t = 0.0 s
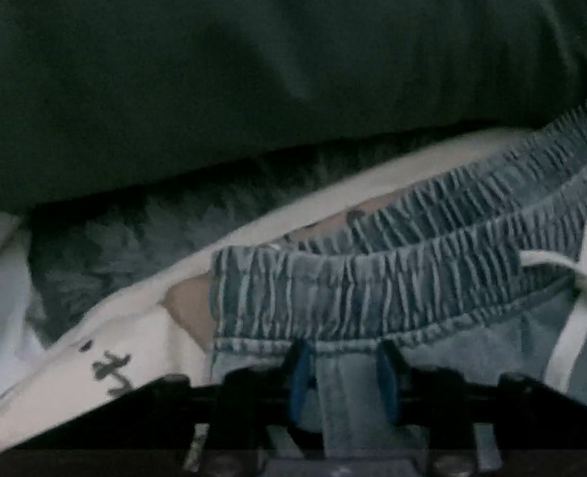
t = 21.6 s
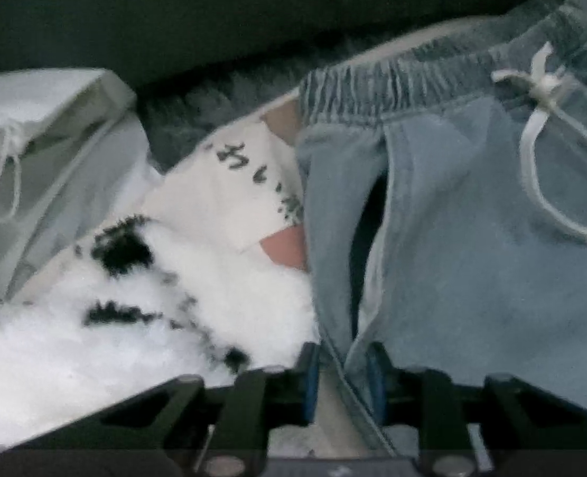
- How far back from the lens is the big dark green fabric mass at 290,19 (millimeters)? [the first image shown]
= 125
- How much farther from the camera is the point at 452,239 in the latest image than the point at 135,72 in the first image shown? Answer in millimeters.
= 76
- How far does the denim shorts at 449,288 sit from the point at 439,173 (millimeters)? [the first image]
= 80
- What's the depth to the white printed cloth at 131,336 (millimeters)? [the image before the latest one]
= 159
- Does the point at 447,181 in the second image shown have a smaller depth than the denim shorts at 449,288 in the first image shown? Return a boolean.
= false
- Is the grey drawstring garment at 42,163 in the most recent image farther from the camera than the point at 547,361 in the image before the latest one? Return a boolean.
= true
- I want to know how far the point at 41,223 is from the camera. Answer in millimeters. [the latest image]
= 217
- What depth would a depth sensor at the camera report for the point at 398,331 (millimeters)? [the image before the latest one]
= 150
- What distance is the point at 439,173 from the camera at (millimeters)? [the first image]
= 205
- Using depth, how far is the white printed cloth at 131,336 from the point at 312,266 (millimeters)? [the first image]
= 85
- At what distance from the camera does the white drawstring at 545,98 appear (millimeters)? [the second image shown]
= 224
